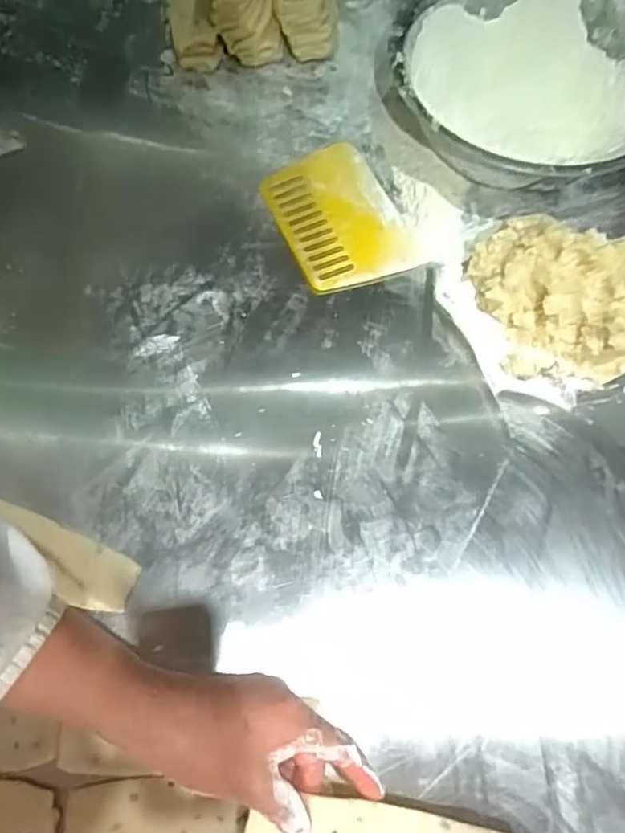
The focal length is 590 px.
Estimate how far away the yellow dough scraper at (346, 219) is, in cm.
59.5
